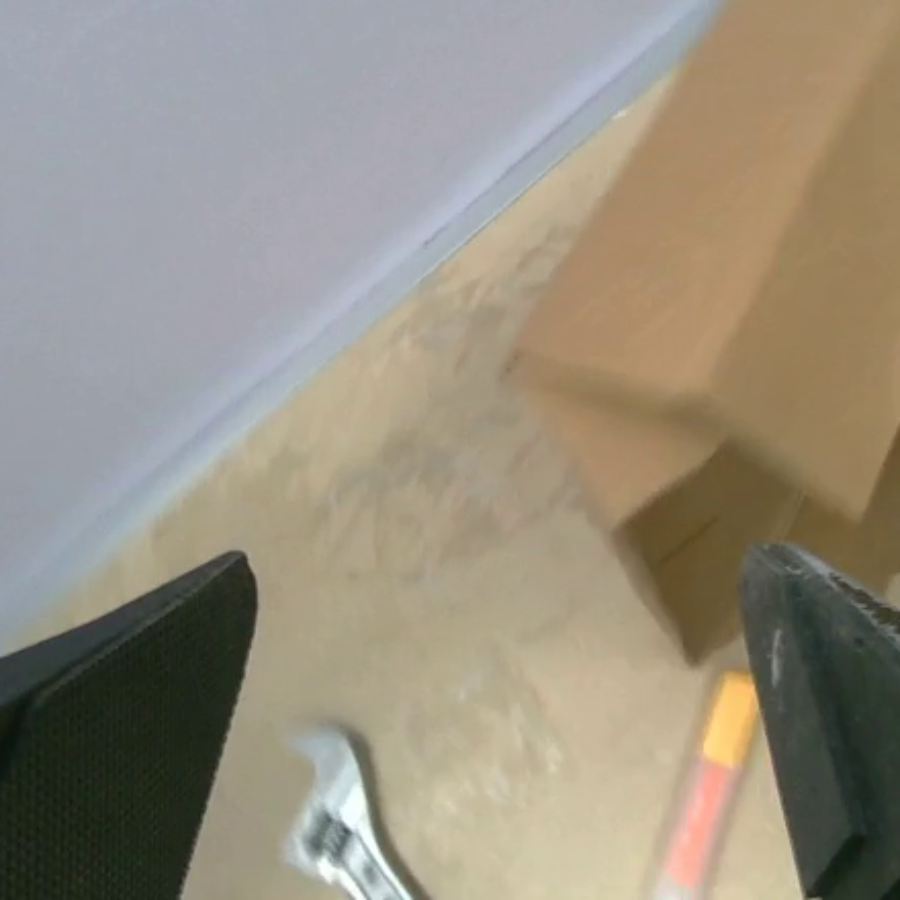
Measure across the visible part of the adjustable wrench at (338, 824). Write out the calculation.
Actual span: about 4.8 cm
Edges: (284, 849), (370, 811)
Apparent span = sqrt((370 - 284)^2 + (849 - 811)^2) = 94 px
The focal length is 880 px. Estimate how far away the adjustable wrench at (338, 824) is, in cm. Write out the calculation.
Distance = focal length * actual span / apparent span = 880 * 4.8 / 94 = 44.9 cm
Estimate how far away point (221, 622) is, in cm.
12.9
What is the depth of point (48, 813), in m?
0.085
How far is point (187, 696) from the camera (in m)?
0.117
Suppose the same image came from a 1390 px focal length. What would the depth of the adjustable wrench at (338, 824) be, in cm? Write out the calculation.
Distance = focal length * actual span / apparent span = 1390 * 4.8 / 94 = 71.0 cm
